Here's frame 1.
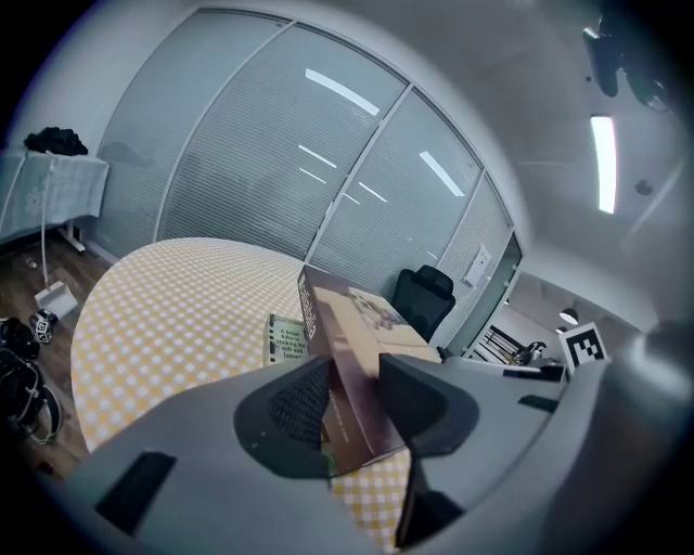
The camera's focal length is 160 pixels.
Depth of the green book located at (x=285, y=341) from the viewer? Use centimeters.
23.8cm
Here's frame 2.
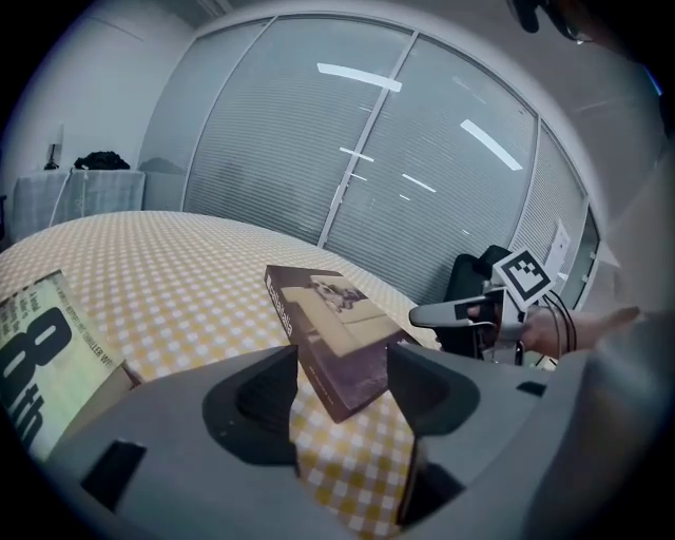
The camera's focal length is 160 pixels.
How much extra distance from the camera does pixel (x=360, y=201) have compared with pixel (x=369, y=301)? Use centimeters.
49.0cm
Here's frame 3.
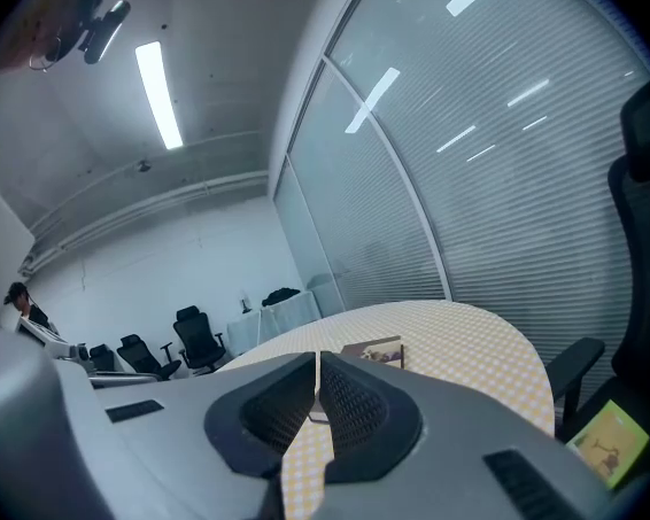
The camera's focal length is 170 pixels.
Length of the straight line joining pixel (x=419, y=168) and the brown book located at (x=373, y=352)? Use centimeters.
77.6cm
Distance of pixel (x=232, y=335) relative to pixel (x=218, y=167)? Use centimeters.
268.5cm
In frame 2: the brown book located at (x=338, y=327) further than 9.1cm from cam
Yes
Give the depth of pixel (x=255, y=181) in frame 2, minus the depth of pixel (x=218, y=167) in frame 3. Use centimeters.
-171.9cm
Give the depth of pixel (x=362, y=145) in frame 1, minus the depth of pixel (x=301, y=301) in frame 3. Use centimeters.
-140.1cm
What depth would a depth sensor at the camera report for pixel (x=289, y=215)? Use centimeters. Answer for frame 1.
96.9cm
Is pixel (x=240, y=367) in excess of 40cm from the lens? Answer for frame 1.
No
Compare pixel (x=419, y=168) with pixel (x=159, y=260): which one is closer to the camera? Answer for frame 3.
Pixel (x=419, y=168)
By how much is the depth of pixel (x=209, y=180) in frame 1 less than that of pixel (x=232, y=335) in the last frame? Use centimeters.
113.3cm
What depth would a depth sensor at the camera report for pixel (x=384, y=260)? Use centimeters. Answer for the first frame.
129.0cm
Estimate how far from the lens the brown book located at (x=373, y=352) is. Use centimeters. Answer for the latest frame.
37.0cm
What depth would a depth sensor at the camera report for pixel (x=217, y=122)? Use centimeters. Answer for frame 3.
199.9cm
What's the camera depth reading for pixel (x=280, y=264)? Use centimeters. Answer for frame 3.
280.0cm
